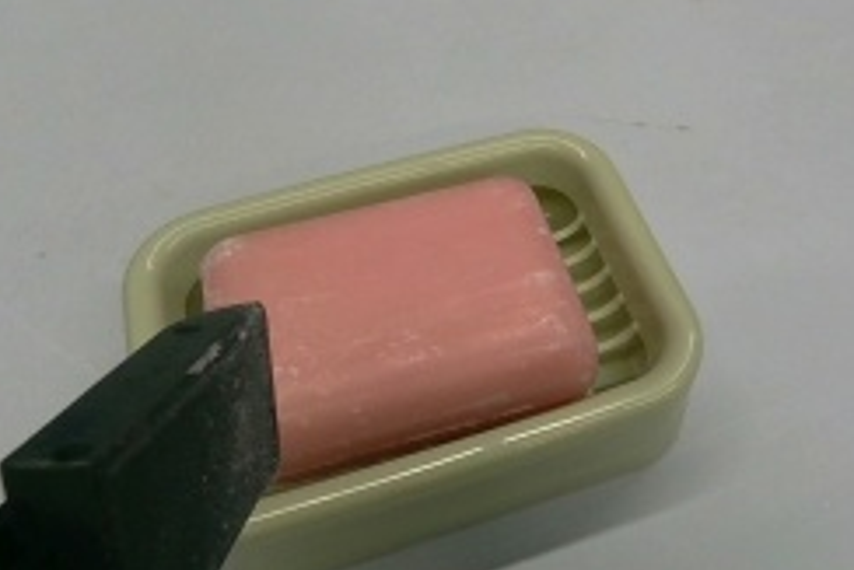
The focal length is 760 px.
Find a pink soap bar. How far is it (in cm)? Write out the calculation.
Position in the image: (432, 340)
Endpoints: (367, 206), (434, 442)
Span in the image = √((434 − 367)² + (442 − 206)²) = 245 px
Physical span ≈ 5.3 cm
Distance = focal length × physical span / span in the image = 760 × 5.3 / 245 = 16.4 cm
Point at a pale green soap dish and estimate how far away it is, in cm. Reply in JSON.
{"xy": [334, 519], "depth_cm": 14.9}
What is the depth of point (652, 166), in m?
0.235
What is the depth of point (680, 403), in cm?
16.8
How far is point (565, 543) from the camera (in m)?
0.174
